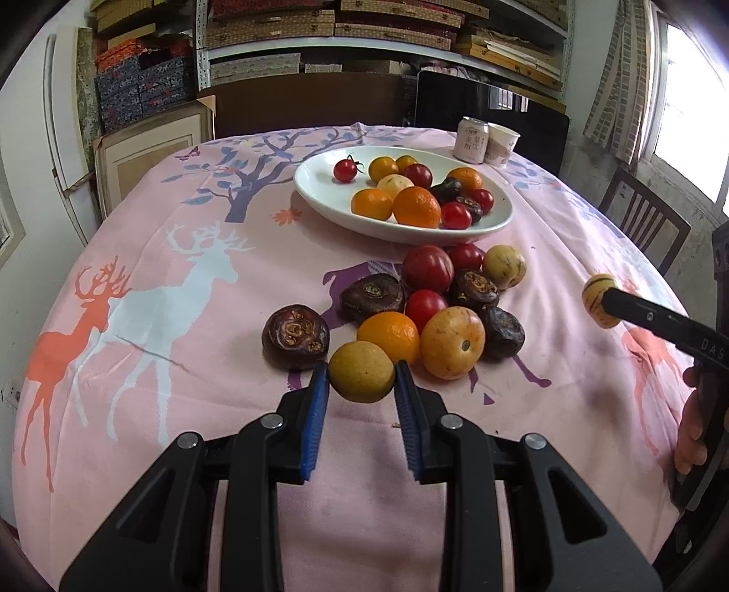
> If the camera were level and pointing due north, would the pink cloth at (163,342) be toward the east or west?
west
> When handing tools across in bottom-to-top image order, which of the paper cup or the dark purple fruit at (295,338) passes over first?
the dark purple fruit
